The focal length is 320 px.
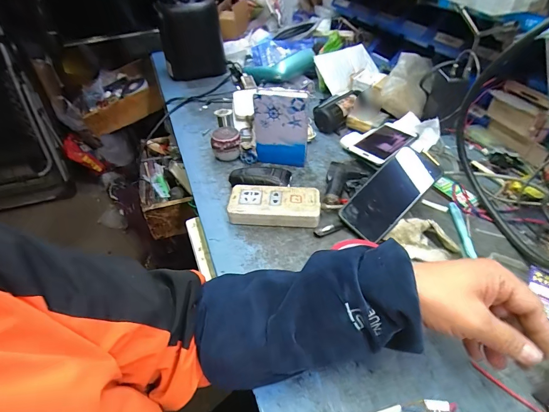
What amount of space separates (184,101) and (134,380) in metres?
0.716

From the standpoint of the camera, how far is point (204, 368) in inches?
12.89

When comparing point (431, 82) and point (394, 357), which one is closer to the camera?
point (394, 357)

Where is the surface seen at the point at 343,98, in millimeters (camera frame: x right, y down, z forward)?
(163, -255, 753)

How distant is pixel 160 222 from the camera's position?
721mm

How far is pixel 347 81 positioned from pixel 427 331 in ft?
2.179

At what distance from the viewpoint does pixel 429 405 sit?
285 millimetres

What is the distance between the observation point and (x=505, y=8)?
1.536 ft

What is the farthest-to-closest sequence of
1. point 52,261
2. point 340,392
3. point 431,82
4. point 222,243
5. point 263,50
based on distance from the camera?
point 263,50, point 431,82, point 222,243, point 340,392, point 52,261

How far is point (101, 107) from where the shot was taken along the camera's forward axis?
1176 millimetres

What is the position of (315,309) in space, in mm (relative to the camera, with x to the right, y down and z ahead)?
(37, 94, 290)

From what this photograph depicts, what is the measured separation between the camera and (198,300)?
33.7 cm

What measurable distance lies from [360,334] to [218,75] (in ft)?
2.942

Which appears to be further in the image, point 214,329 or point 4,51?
point 4,51

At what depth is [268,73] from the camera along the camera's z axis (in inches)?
33.00

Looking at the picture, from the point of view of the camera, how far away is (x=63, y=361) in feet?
0.658

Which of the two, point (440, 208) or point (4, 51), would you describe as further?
point (4, 51)

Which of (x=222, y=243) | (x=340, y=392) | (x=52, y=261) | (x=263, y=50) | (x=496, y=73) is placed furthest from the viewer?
(x=263, y=50)

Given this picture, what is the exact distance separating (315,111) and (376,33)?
0.382 m

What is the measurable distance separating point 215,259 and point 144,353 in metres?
0.214

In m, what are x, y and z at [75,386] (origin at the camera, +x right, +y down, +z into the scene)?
(-0.123, 0.111, 0.196)

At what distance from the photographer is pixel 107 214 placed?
1.714 meters

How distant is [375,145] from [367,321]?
1.399ft
